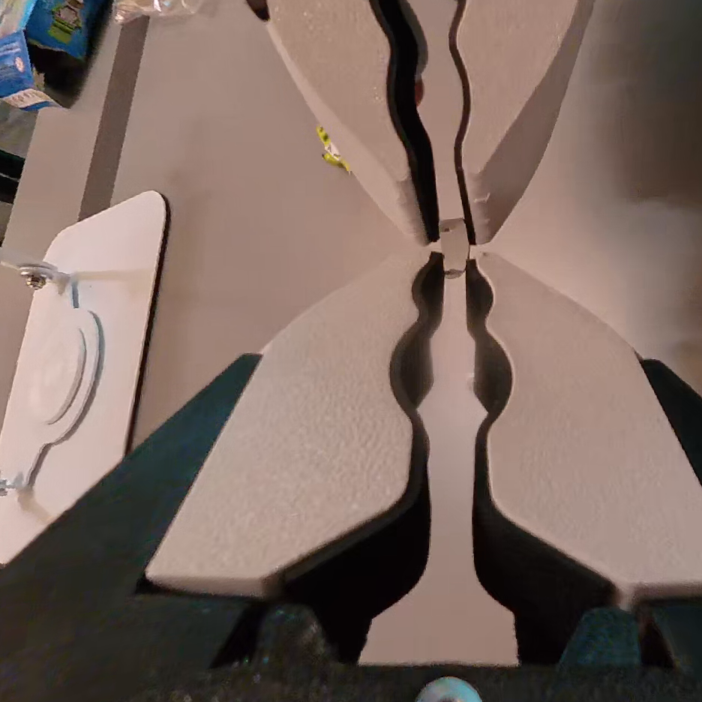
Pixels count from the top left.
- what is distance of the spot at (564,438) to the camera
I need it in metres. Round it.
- It's about 0.08 m away.
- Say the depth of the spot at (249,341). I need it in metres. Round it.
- Roughly 0.31 m.
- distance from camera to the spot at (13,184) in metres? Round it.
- Depth: 1.97 m.
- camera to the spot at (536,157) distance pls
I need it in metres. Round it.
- Maybe 0.12 m.
